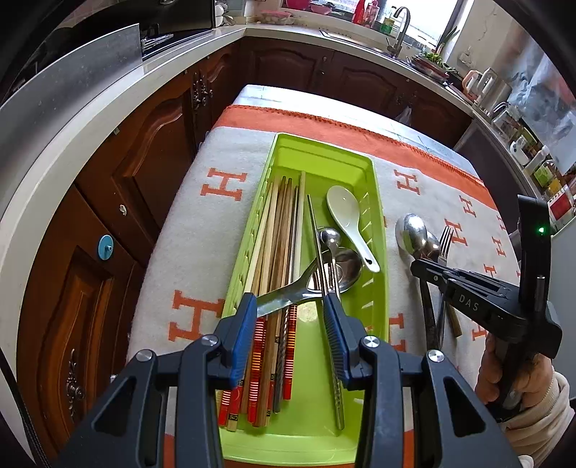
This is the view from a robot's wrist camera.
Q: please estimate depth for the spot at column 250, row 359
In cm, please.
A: Around 15.1 cm.
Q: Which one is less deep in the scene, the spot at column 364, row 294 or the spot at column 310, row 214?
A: The spot at column 364, row 294.
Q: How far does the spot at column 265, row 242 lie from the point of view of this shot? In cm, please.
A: Around 19.8 cm.
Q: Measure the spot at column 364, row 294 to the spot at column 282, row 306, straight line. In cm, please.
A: Around 7.3 cm.
